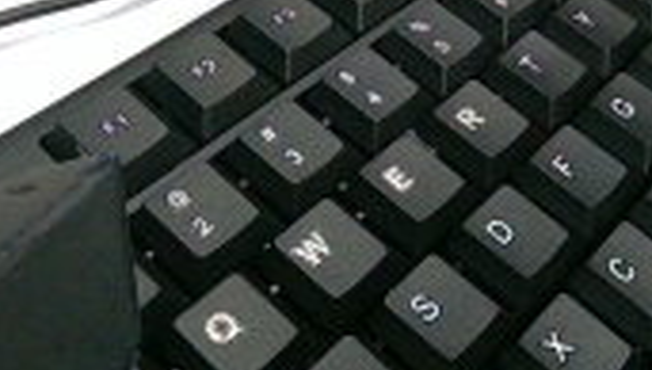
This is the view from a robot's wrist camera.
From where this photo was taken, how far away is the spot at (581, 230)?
140 millimetres
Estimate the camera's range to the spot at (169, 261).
135 millimetres
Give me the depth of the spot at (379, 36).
163 millimetres
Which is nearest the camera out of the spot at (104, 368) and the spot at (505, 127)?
the spot at (104, 368)
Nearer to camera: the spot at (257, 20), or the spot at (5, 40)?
the spot at (257, 20)
